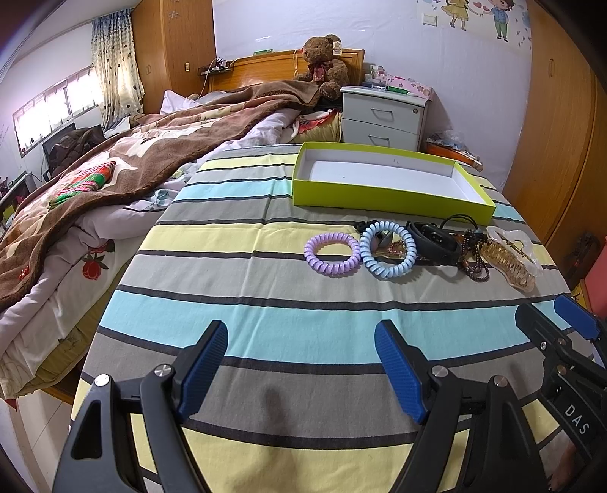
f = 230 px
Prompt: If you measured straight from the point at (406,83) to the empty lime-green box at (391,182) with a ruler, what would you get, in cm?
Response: 114.2 centimeters

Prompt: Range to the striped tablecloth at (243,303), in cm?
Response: 18.3 centimeters

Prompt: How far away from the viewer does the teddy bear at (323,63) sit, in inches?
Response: 37.0 inches

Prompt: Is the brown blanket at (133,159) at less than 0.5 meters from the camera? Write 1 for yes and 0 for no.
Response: 0

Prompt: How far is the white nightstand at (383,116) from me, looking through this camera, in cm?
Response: 87.5 centimeters

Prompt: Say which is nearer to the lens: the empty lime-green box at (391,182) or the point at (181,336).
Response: the point at (181,336)

